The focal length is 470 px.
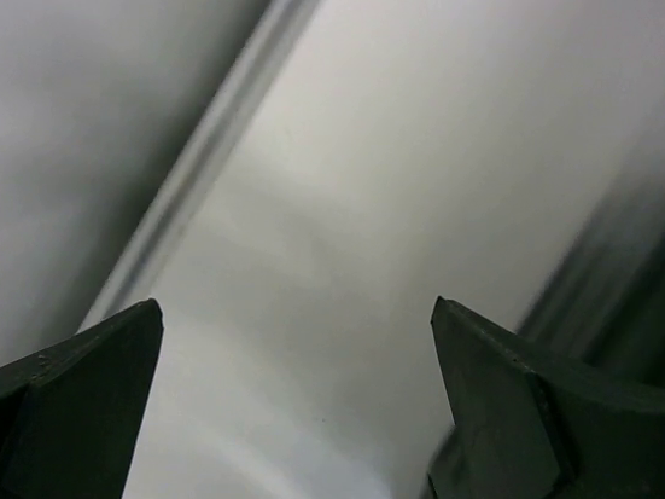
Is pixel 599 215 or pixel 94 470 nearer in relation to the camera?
pixel 94 470

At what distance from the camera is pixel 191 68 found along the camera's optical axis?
33.8cm

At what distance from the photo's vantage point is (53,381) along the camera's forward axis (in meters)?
0.09

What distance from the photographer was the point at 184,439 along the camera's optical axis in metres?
0.28

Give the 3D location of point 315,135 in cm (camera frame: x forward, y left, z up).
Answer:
(28.0, 1.0, 6.7)

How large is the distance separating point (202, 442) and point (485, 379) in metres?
0.22

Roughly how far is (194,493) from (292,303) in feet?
0.41

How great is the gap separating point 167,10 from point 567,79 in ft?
0.81

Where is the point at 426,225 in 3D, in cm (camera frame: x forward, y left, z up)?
(27.4, -5.4, 1.4)

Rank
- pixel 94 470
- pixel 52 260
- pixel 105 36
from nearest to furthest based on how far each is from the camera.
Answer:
pixel 94 470 < pixel 105 36 < pixel 52 260

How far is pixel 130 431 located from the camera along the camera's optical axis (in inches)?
4.81

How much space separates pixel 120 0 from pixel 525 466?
0.965 feet

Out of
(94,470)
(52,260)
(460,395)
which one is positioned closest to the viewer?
(94,470)

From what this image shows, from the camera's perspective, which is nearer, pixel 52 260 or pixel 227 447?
pixel 227 447

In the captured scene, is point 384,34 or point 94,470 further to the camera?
point 384,34

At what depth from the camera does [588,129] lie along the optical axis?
0.27m

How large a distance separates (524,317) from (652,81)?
15.1 cm

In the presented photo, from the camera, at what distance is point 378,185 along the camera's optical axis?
0.28 meters

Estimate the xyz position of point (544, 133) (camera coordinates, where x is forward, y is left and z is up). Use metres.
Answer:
(0.273, -0.121, 0.066)

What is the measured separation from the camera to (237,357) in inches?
10.89

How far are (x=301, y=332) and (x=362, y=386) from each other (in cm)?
4.7

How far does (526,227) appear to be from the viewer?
0.890ft

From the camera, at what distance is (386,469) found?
10.60 inches
